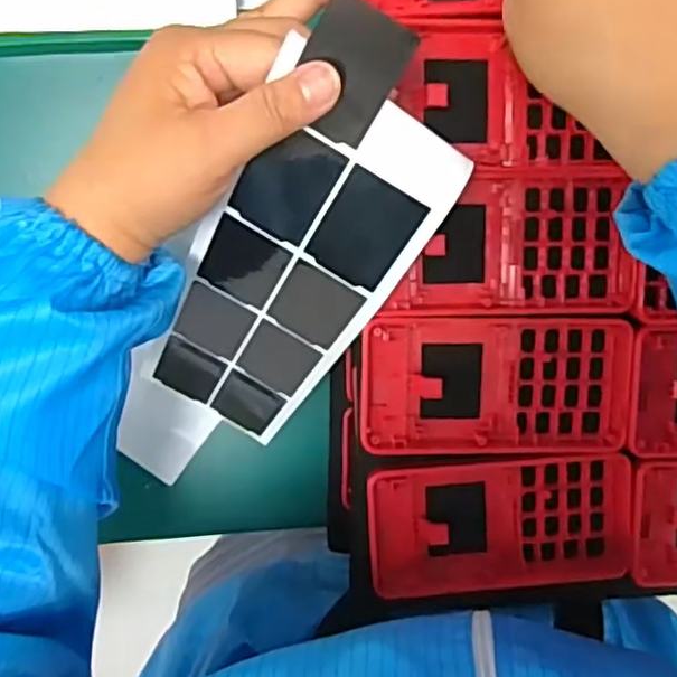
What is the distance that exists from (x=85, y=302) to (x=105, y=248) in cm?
2.1

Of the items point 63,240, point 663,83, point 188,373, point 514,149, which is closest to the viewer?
point 663,83

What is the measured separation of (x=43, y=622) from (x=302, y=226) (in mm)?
192

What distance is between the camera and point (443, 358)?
0.331 metres

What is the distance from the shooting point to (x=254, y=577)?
1.373ft

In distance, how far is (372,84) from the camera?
0.859ft

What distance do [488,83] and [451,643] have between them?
23.1cm

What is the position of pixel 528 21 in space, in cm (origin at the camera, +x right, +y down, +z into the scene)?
(6.9, -11.5, 26.1)

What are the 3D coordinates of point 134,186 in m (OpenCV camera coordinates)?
(-0.072, -0.054, 0.254)

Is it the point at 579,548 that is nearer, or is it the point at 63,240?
the point at 63,240

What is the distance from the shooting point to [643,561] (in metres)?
0.342

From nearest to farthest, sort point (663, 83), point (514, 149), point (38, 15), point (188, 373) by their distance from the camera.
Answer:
point (663, 83), point (514, 149), point (188, 373), point (38, 15)

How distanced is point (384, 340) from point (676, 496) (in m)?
0.166

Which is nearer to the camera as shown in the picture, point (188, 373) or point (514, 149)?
point (514, 149)

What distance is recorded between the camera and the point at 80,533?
0.986ft

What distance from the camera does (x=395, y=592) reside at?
338mm

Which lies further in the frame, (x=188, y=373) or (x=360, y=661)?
(x=188, y=373)

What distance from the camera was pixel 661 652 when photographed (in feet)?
1.288

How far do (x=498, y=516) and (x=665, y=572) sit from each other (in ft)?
0.283

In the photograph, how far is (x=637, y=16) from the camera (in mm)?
236

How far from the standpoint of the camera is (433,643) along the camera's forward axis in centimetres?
26.2

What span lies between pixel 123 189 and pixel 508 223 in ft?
0.552

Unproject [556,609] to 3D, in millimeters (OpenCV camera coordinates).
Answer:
(113, 141, 373)
